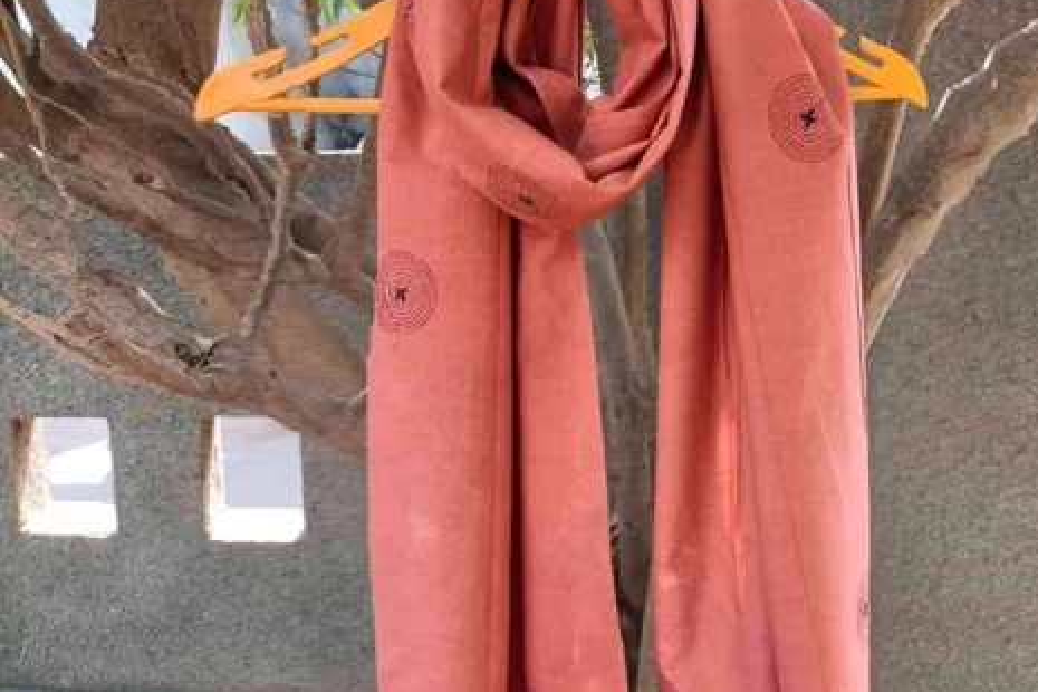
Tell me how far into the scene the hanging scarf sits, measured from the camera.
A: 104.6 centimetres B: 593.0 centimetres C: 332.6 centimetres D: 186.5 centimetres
A
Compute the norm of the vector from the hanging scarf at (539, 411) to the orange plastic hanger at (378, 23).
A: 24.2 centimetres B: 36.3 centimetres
A
